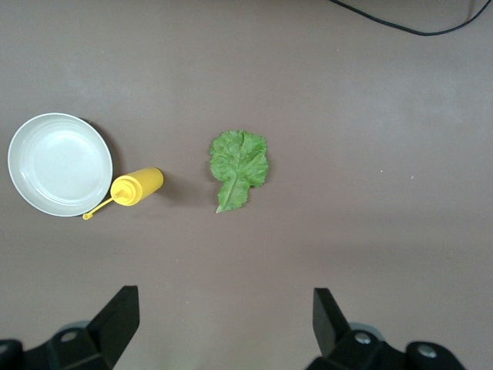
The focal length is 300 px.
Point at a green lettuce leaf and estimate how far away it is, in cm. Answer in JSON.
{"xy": [239, 166], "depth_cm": 56.9}
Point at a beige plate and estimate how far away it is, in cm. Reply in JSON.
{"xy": [59, 164], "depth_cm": 58.3}
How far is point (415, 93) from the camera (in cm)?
56.9
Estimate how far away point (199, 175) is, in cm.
59.3
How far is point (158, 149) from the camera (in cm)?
58.4
